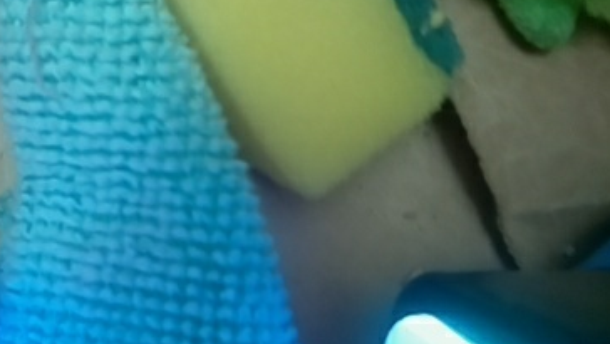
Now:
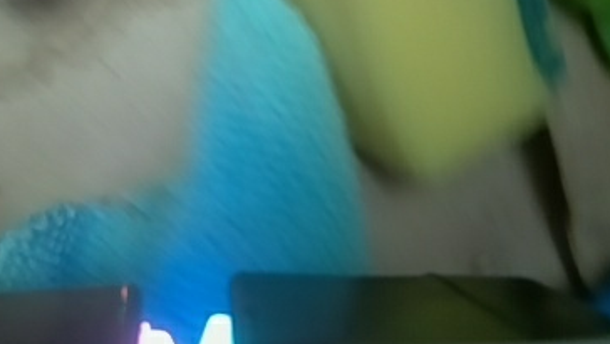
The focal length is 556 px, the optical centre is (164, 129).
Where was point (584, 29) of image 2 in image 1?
[485, 5]
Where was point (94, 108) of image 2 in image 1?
out of view
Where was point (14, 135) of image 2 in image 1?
out of view
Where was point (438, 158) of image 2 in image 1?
[330, 171]
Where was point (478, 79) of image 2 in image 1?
[360, 76]
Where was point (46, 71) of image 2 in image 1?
out of view
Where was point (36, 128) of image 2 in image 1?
out of view
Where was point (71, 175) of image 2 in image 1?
out of view
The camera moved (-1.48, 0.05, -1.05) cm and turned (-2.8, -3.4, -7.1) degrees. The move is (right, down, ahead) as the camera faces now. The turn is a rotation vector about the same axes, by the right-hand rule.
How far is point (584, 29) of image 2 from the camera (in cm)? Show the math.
In image 1: (485, 5)
Lens distortion: too large to triangulate
Depth: about 9.1 cm
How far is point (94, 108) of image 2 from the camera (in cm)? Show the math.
In image 1: out of view, so can't triangulate
Depth: about 9.6 cm
